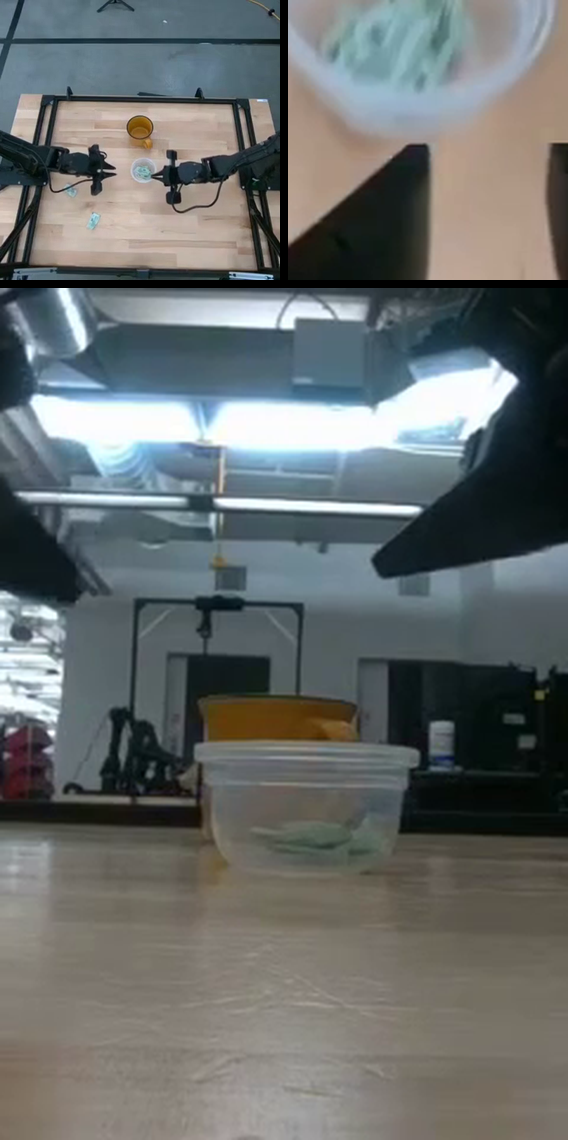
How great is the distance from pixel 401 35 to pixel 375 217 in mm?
186

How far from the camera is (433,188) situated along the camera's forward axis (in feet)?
0.801

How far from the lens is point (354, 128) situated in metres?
0.252

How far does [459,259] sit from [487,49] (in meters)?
0.090

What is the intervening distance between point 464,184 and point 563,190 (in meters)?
0.155

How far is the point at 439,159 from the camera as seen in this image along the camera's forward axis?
250 mm

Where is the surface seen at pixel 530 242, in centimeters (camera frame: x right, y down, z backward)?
(3.8, 3.7, -23.8)

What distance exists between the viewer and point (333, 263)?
68 millimetres

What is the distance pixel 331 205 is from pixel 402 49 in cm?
7.0

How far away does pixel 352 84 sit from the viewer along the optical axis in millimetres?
204

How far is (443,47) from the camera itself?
262 mm

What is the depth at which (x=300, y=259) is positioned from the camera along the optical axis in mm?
69

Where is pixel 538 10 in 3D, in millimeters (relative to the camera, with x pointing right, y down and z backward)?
(40, -47, -223)

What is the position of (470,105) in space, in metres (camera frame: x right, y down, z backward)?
(0.014, -0.012, -0.208)

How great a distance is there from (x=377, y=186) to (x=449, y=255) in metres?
0.149

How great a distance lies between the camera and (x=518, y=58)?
8.35 inches

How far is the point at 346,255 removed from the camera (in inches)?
2.73
